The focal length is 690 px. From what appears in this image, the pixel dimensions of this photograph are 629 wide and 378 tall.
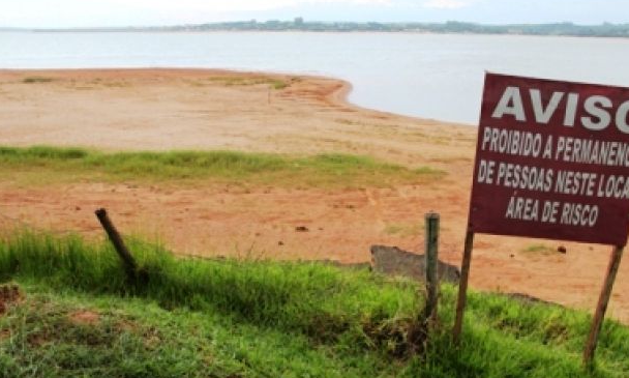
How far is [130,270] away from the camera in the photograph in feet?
15.6

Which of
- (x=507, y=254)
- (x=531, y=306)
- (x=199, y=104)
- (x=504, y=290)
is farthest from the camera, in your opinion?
(x=199, y=104)

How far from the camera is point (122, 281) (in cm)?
476

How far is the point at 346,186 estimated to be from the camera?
10.5 m

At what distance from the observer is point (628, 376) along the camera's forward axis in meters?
4.00

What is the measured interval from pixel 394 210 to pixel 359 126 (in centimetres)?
932

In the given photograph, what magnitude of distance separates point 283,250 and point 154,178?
3.96 m

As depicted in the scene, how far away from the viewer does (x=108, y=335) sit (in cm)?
358

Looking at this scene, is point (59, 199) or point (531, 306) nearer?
point (531, 306)

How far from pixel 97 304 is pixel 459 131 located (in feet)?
53.0

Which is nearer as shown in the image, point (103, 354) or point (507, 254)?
point (103, 354)

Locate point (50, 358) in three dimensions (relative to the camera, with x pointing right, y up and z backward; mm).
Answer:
(-1248, -802, -3285)

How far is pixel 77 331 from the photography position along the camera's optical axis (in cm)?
358

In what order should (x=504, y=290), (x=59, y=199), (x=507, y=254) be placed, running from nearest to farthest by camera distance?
(x=504, y=290)
(x=507, y=254)
(x=59, y=199)

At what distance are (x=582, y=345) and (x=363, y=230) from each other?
14.2ft

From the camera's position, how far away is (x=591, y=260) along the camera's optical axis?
7618 millimetres

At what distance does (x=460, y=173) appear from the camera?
474 inches

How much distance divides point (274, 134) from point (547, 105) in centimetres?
1296

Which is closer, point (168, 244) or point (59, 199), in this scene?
point (168, 244)

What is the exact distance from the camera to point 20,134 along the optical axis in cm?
1617

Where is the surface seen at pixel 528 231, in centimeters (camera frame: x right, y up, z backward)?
(116, -23, -371)

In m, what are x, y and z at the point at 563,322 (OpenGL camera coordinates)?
(1.71, -0.91, -4.67)

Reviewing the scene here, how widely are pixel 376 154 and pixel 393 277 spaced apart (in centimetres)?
835
